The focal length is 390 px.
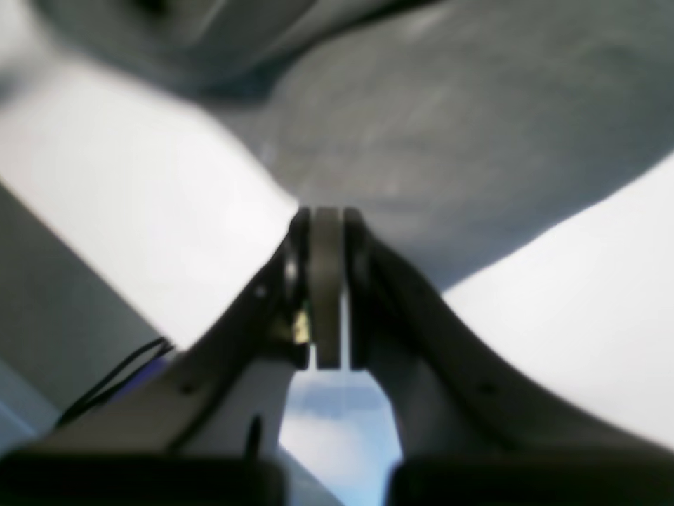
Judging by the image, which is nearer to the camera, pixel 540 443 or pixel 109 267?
pixel 540 443

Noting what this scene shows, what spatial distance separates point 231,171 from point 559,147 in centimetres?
14.7

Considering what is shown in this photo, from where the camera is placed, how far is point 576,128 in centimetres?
16.0

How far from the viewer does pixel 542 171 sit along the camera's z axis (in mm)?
167

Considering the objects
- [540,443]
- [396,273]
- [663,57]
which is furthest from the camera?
[663,57]

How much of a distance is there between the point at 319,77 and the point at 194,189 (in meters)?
0.081

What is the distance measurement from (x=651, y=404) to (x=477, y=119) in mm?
187

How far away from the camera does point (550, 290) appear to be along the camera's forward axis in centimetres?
19.4

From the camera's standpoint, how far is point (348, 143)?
0.170 metres

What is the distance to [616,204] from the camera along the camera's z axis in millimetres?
176

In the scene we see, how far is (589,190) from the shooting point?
17.0 centimetres

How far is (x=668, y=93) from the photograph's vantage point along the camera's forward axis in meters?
0.156

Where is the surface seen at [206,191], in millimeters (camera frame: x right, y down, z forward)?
(-65, -31, 191)

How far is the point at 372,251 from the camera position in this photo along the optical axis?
9.5 centimetres

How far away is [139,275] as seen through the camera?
211 mm

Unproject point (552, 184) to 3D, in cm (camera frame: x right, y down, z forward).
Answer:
(9.4, -3.0, 16.8)

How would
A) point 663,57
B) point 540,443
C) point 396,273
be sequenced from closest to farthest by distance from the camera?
point 540,443 < point 396,273 < point 663,57

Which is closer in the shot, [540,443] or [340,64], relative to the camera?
[540,443]

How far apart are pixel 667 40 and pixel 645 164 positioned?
0.049m

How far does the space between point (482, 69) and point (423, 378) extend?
0.452ft

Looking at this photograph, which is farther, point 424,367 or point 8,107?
point 8,107

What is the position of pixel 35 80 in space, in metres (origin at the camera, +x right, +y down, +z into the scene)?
(-0.143, -0.082, 0.179)

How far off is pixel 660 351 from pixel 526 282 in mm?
82
